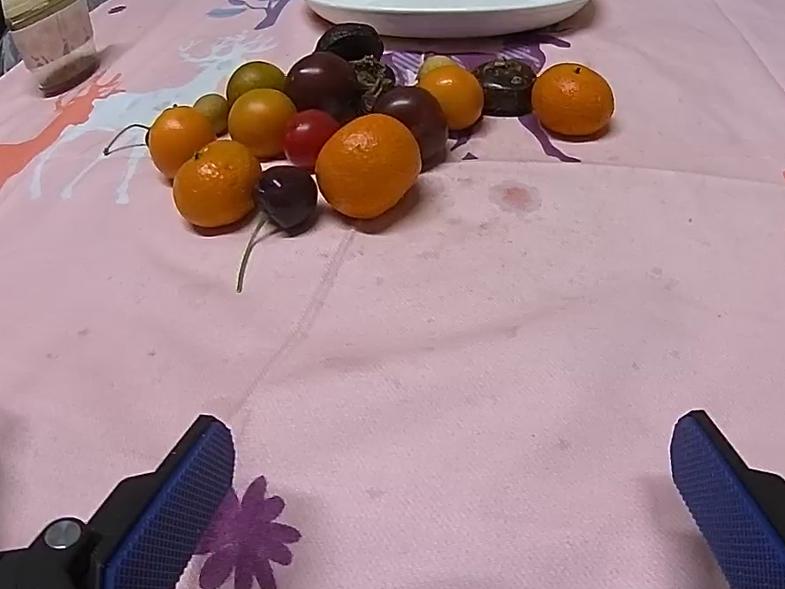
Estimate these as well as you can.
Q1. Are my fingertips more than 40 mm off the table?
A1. no

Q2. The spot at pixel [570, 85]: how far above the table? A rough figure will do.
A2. 28 mm

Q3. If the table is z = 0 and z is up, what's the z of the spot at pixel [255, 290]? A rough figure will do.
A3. 0 mm

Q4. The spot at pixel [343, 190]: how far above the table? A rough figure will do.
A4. 17 mm

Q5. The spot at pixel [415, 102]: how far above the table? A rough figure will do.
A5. 31 mm

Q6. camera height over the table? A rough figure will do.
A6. 132 mm

